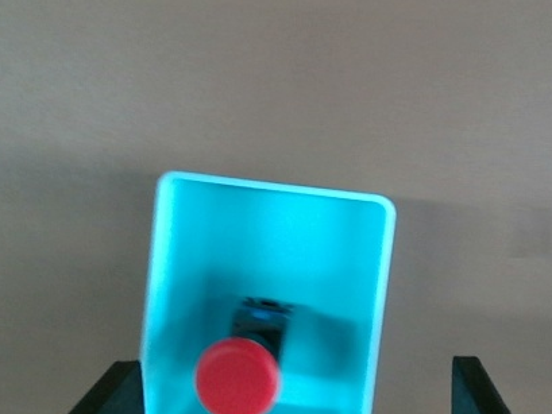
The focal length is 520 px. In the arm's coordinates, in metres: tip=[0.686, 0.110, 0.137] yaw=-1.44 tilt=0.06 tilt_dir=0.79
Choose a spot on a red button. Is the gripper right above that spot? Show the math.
Red button: pixel (236, 379)
Going straight down, the gripper lands at: (325, 269)
Error right in the image ≈ -0.035 m
Error up in the image ≈ -0.031 m
Image right, in the arm's axes = (cos(yaw), sin(yaw)) = (cos(-1.44), sin(-1.44)) = (0.130, -0.991)
Image up, in the arm's axes = (-sin(yaw), cos(yaw)) = (0.991, 0.130)
Move = error right * image right + error up * image up = -0.035 * (0.130, -0.991) + (-0.031) * (0.991, 0.130) = (-0.035, 0.031) m
Target = tip + move = (0.686, 0.110) + (-0.035, 0.031) = (0.651, 0.141) m
Length of the move = sqrt((-0.035)^2 + 0.031^2) = 0.047 m
Lined up (within 0.02 m)? 0.047 >= 0.02, so no
